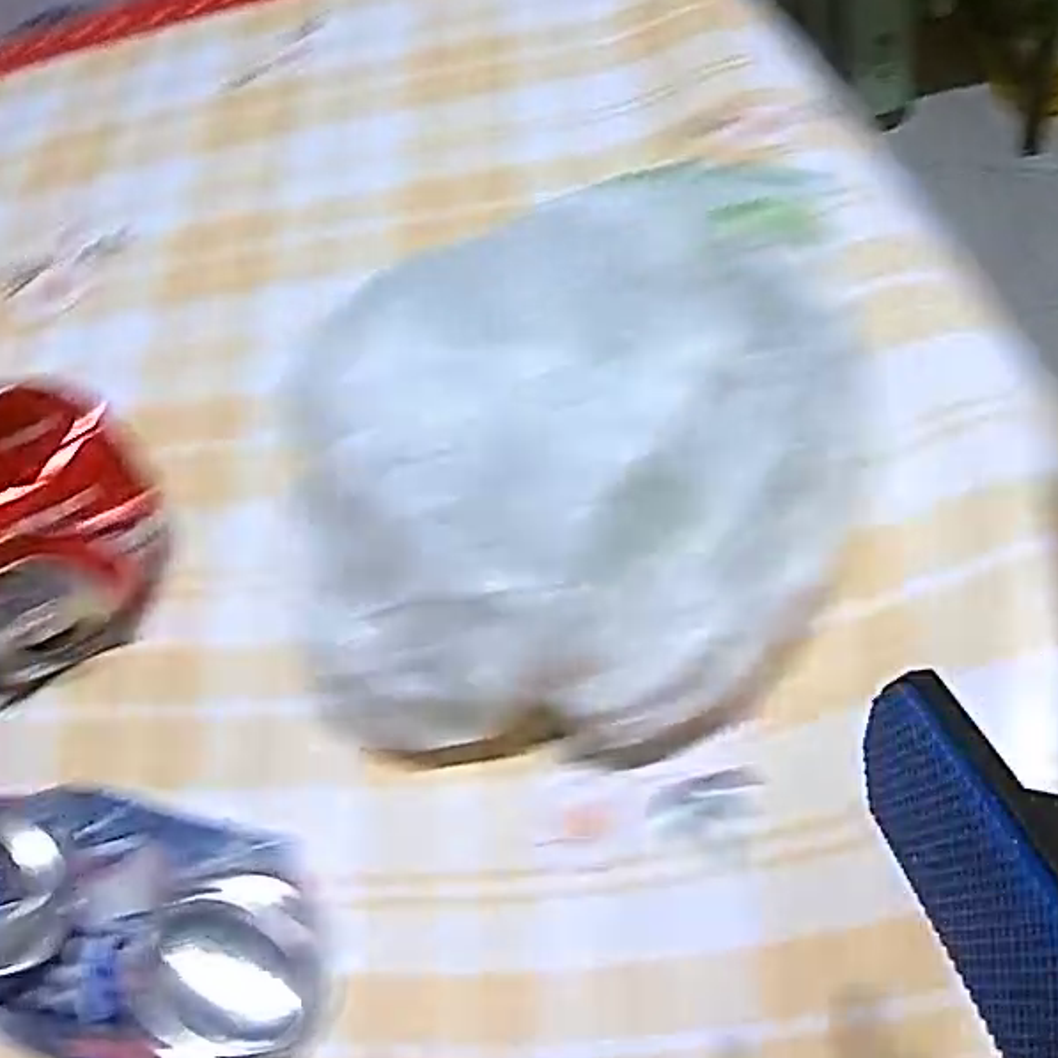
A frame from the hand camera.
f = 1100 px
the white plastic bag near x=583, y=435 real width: 142 mm
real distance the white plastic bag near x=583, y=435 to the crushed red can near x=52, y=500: 197 mm
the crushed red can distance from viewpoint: 357 mm
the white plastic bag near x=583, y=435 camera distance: 248 mm
